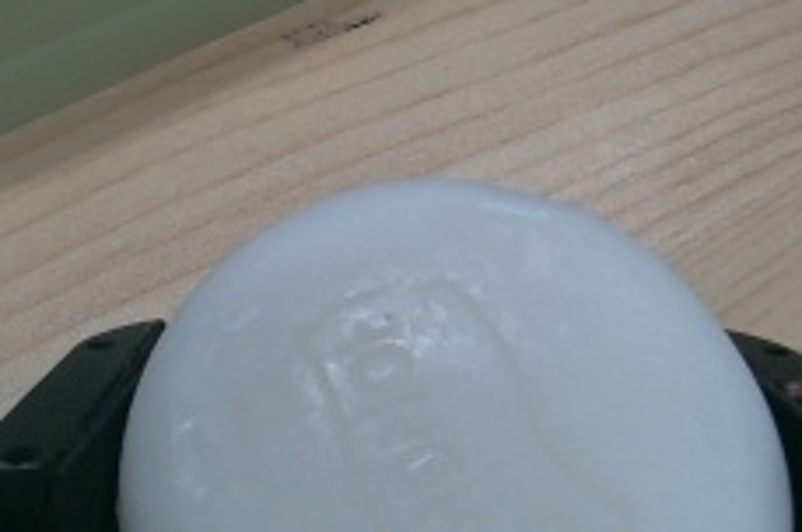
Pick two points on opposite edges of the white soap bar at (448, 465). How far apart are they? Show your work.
Actual size: about 6.1 cm
Endpoints: (124, 465), (782, 465)
Apparent size = 782 - 124 = 658 px
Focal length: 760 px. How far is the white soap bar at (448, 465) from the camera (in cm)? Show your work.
Depth = focal length * actual size / apparent size = 760 * 6.1 / 658 = 7.0 cm
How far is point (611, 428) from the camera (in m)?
0.068
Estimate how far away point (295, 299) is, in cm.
7.4
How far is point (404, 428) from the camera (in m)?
0.068
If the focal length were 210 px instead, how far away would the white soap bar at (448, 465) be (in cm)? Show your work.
Depth = focal length * actual size / apparent size = 210 * 6.1 / 658 = 1.9 cm
